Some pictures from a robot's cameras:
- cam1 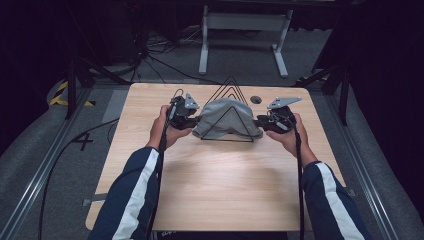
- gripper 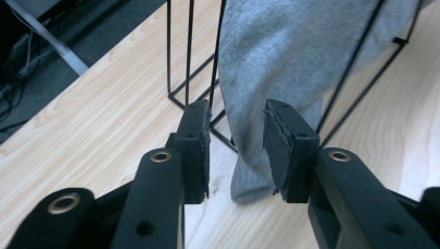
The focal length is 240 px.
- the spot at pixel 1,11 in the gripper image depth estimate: 1.35 m
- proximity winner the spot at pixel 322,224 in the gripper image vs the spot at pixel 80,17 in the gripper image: the spot at pixel 322,224 in the gripper image
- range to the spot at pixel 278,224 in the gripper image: 0.18 m
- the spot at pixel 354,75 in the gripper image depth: 0.23 m
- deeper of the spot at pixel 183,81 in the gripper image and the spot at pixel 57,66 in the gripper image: the spot at pixel 57,66 in the gripper image
